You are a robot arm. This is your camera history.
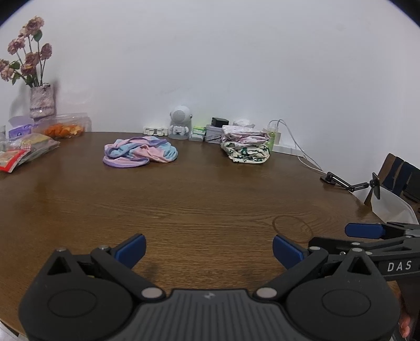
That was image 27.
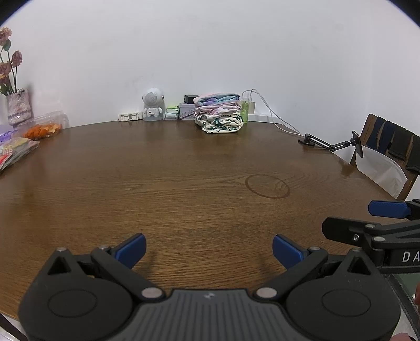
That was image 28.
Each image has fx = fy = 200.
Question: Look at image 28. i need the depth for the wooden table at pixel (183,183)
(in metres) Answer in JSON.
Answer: {"result_m": 0.314}

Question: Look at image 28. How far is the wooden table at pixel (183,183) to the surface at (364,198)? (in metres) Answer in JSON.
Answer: {"result_m": 0.363}

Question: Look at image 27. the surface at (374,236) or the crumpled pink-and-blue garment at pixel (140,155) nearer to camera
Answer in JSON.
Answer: {"result": "surface at (374,236)"}

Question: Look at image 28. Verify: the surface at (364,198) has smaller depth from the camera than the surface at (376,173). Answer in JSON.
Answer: {"result": true}

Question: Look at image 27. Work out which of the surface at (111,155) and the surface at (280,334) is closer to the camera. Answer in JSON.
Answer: {"result": "surface at (280,334)"}

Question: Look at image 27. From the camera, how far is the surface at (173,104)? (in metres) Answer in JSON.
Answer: {"result_m": 0.741}

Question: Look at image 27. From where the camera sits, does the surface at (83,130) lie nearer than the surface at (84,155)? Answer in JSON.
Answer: {"result": false}

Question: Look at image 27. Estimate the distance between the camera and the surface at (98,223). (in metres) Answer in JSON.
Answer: {"result_m": 0.249}

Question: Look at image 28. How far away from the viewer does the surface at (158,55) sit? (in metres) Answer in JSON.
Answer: {"result_m": 0.638}

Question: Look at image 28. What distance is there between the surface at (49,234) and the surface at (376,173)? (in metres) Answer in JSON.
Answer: {"result_m": 0.952}

